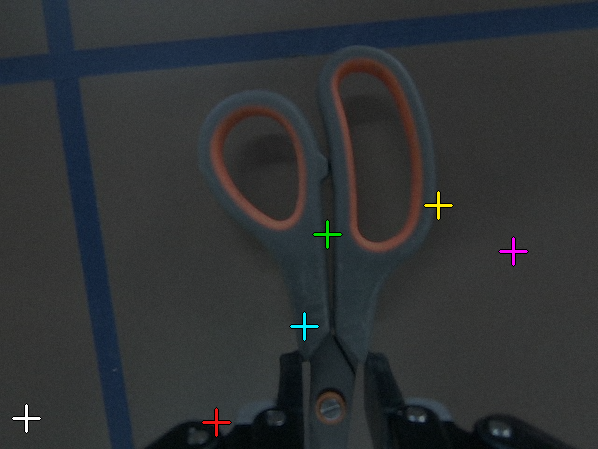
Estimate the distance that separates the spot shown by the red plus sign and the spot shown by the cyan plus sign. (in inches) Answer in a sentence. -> A string stretched from the spot shown by the red plus sign to the spot shown by the cyan plus sign would measure 2.7 in.
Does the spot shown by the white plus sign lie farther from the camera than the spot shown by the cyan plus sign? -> Yes.
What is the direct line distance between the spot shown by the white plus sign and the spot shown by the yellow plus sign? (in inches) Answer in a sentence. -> The 3D distance between the spot shown by the white plus sign and the spot shown by the yellow plus sign comes to 7.8 in.
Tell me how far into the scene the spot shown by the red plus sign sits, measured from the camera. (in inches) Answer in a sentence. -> The estimated depth of the spot shown by the red plus sign from the camera is 7.3 in.
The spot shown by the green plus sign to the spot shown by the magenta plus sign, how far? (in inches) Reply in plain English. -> Straight-line distance, the spot shown by the green plus sign to the spot shown by the magenta plus sign: 3.0 in.
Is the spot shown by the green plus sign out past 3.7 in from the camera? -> Yes.
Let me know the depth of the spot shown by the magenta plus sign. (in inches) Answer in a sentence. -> The spot shown by the magenta plus sign has a depth from the camera of 7.0 in.
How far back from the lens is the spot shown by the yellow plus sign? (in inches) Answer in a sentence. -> The range from the camera to the spot shown by the yellow plus sign is 6.9 in.
